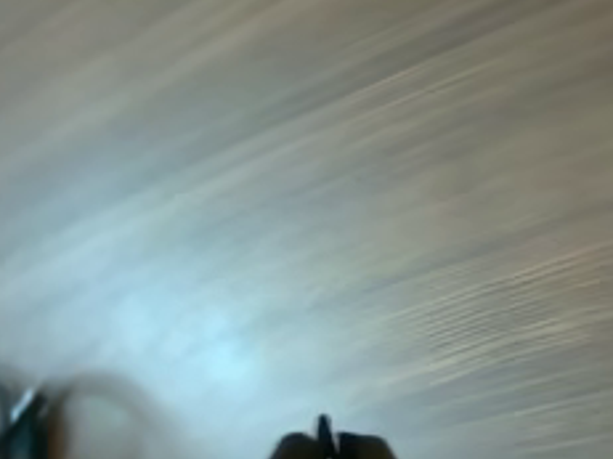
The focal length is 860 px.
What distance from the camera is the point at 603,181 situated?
0.38 meters

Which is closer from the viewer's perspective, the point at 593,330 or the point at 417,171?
the point at 593,330

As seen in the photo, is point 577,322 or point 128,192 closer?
point 577,322

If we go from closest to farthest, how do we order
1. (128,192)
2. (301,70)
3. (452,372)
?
(452,372) → (301,70) → (128,192)

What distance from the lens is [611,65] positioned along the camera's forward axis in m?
0.38

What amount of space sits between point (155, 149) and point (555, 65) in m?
0.23

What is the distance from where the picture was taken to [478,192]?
40.8 centimetres

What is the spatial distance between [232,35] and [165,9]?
0.05 m

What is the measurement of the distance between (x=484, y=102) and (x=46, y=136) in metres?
0.29

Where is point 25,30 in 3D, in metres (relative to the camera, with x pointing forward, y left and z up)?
(0.562, 0.184, 0.131)

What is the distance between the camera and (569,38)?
1.278 feet

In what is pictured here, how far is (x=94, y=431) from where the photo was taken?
1.687 feet

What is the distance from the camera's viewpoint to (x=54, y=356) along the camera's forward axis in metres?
0.53

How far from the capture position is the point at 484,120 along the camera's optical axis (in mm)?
408

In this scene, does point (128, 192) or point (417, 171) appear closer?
point (417, 171)

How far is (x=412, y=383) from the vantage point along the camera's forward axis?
0.42 m

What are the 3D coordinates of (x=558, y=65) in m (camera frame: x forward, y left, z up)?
(0.391, -0.117, 0.077)

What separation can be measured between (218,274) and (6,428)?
183mm

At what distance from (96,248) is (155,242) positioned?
0.04 meters

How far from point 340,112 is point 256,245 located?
85 mm

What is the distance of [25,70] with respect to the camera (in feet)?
1.84

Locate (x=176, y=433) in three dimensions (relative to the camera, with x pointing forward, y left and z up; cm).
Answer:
(48.6, 7.1, -11.1)

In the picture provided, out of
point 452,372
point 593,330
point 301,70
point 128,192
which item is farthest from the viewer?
point 128,192
